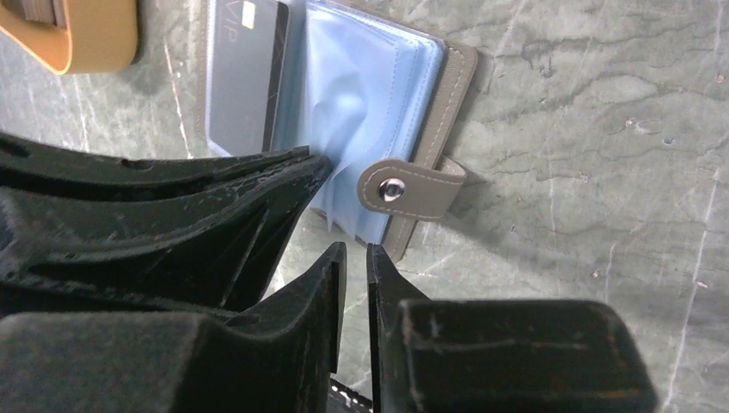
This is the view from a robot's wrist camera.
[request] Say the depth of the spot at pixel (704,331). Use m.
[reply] approximately 0.119 m
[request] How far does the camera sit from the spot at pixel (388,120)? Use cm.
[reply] approximately 15.0 cm
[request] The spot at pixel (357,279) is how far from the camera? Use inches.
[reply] approximately 8.1 in
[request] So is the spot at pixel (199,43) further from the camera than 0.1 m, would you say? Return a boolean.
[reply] true
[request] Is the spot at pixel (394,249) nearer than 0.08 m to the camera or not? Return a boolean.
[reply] false
